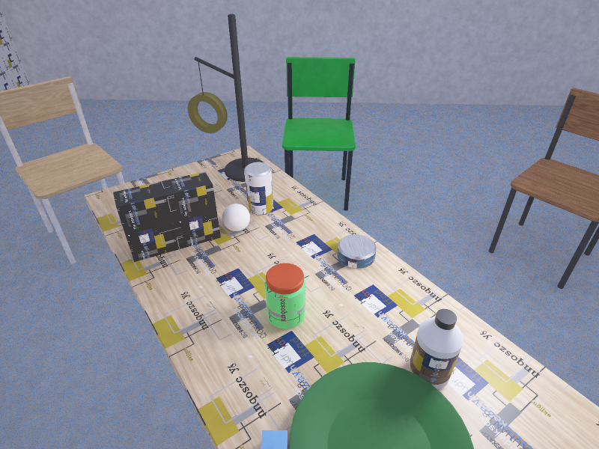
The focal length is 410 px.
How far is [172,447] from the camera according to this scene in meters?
1.523

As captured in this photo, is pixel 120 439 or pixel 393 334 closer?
pixel 393 334

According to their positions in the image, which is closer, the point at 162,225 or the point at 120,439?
the point at 162,225

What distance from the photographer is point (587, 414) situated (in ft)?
2.121

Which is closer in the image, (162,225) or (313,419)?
(313,419)

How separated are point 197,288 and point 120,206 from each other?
0.228 m

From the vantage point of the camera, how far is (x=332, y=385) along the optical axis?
669 millimetres

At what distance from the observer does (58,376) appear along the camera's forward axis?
1.756 metres

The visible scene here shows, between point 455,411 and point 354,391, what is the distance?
0.154m

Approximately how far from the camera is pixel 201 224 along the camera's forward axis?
948 millimetres

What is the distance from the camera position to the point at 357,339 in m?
0.760

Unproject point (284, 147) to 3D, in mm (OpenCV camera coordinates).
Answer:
(-91, -454, 2455)

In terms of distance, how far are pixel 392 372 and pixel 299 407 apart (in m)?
0.166

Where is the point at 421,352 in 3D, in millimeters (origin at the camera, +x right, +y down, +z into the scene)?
(190, 201, 649)

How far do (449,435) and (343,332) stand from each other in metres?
0.240

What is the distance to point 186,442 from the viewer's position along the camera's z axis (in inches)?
60.47

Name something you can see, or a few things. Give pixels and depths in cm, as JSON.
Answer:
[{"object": "can", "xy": [259, 188], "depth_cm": 101.4}, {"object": "bottle", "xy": [436, 349], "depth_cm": 62.3}]

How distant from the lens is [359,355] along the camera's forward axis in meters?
0.732
